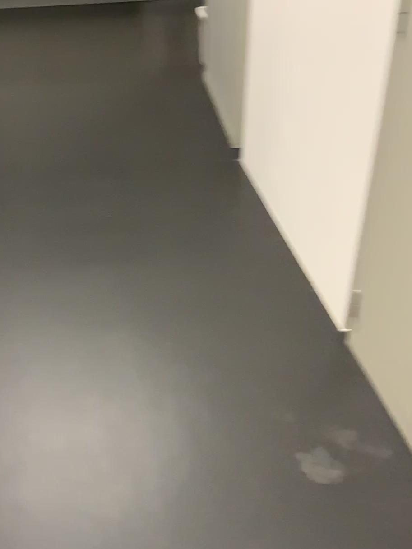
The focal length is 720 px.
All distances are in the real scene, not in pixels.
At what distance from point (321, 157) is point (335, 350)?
657 millimetres

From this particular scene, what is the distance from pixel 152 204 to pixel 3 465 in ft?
4.70

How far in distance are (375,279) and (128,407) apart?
77 centimetres

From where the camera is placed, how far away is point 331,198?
235 centimetres

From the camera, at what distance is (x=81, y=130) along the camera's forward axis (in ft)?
11.8

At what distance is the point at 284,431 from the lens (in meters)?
1.89

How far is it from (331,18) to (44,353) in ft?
4.37

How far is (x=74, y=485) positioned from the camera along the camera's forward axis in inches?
67.6

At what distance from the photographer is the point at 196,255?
103 inches

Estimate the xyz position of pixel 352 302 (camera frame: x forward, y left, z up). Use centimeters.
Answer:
(227, -45, -9)

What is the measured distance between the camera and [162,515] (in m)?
1.65

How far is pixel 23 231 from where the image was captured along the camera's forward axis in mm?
2752

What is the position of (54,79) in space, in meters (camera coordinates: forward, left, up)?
(4.25, 0.89, 1.15)

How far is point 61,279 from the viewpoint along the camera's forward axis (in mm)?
2482

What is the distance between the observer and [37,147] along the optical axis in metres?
3.43

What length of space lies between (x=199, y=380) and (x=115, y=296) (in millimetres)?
507

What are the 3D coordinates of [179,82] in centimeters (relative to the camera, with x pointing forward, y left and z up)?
(417, 15, 110)
